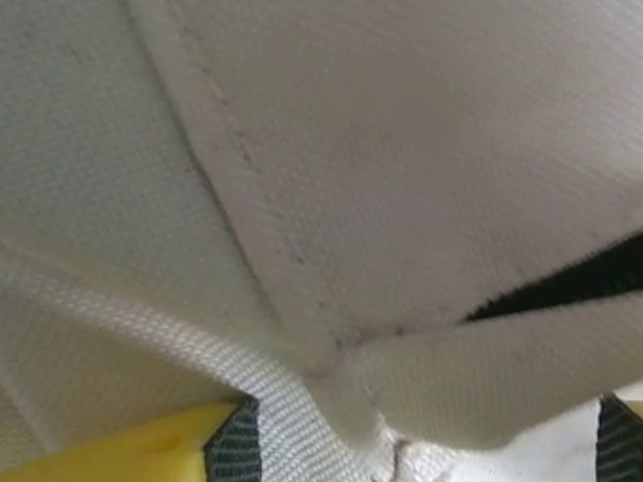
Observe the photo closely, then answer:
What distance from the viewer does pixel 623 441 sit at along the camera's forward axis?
0.271ft

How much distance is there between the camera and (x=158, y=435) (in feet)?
0.280

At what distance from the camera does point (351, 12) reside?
0.263 feet

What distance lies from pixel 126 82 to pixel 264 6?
16mm

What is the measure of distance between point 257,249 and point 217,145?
13 millimetres

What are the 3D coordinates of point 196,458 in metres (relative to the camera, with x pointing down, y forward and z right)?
(0.022, 0.080, -0.012)

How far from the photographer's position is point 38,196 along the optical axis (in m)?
0.079

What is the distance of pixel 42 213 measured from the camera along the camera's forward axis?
0.080 m

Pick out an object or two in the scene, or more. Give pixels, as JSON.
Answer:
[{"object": "black zipper", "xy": [623, 270]}]

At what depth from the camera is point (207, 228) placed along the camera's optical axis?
3.35 inches

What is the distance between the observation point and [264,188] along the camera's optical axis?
0.085m

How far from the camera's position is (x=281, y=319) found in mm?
91

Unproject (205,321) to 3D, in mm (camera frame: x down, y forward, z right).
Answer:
(9, 89, -13)

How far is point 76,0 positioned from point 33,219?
0.023m

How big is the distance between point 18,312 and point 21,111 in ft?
0.071
